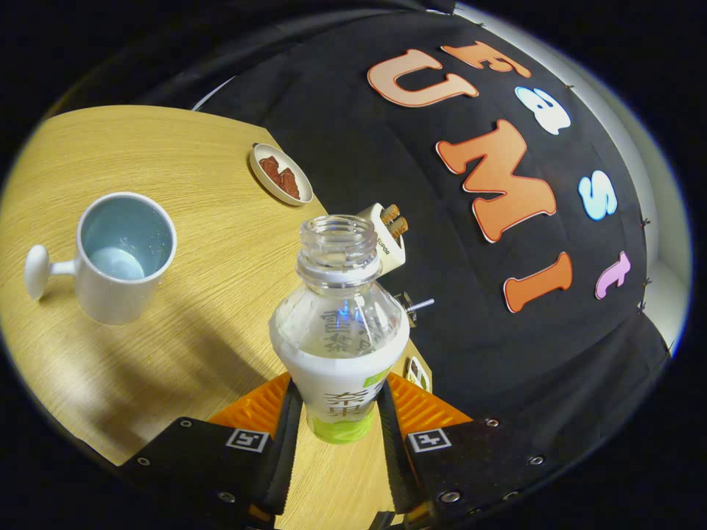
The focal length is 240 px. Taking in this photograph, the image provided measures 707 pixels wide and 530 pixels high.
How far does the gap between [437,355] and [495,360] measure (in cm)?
25.5

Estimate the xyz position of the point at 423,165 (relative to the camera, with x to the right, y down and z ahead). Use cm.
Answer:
(20.0, -32.5, 61.7)

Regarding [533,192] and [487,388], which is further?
[487,388]

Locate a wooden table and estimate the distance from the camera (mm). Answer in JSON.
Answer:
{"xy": [210, 294], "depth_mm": 262}

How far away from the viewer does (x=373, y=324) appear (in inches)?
3.51

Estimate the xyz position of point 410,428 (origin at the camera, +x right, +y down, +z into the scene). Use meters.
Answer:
(0.025, 0.077, 0.076)

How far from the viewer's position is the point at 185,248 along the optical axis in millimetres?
258

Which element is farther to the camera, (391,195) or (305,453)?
(391,195)

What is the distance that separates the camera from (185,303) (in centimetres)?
22.3

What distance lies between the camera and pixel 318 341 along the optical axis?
0.278 ft

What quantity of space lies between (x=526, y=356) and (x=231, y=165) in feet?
3.972

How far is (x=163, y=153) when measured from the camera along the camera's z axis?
256mm

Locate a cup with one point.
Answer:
[121, 254]

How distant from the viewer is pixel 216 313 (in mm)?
256

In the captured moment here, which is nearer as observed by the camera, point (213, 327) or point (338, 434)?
point (338, 434)

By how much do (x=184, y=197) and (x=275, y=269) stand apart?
8.23 inches

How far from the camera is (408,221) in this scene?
0.687 m

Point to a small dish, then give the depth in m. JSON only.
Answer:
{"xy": [281, 174], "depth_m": 0.557}

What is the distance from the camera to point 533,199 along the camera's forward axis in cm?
55.3

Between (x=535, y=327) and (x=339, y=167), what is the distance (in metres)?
0.940
